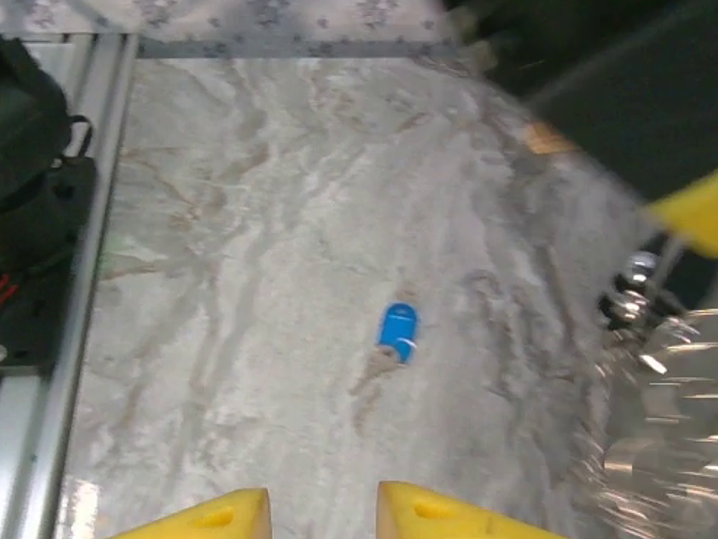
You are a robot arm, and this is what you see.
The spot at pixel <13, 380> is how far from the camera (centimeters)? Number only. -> 33.0
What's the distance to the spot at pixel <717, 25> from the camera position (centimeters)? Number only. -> 10.2
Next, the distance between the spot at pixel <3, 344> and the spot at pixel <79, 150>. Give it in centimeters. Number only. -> 19.7
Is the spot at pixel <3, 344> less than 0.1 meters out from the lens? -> Nope
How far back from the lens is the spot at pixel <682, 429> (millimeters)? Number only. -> 360
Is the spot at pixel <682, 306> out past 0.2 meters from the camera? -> Yep
